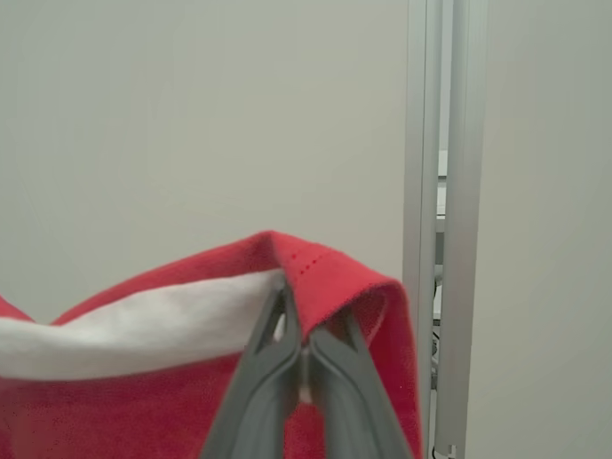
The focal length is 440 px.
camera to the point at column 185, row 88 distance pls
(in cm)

57.3 centimeters

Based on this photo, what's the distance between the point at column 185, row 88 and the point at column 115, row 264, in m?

0.267 meters

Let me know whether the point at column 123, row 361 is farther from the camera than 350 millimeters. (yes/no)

No

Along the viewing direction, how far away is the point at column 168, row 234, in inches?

23.4 inches

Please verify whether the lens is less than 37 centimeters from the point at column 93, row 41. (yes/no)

No

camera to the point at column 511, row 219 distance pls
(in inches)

18.0 inches

